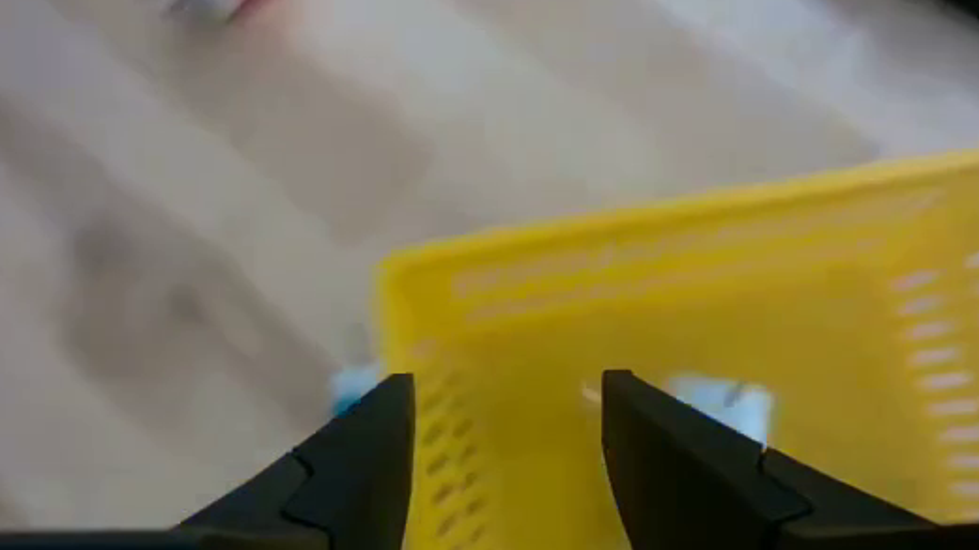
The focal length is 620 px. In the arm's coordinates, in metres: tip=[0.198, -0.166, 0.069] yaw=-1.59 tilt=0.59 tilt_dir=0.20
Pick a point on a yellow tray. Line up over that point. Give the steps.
Yellow tray: pixel (855, 288)
Where the gripper would land: (535, 417)
Error right in the image ≈ 0.094 m
Error up in the image ≈ 0.038 m
Image right, in the arm's axes = (cos(yaw), sin(yaw)) = (cos(-1.59), sin(-1.59)) = (-0.019, -1.000)
Image up, in the arm's axes = (-sin(yaw), cos(yaw)) = (1.000, -0.019)
Move = error right * image right + error up * image up = 0.094 * (-0.019, -1.000) + 0.038 * (1.000, -0.019) = (0.036, -0.095) m
Goal = tip + move = (0.198, -0.166) + (0.036, -0.095) = (0.234, -0.261) m
Length of the move = sqrt(0.036^2 + (-0.095)^2) = 0.102 m
Already lined up (within 0.02 m)? 0.102 >= 0.02, so no
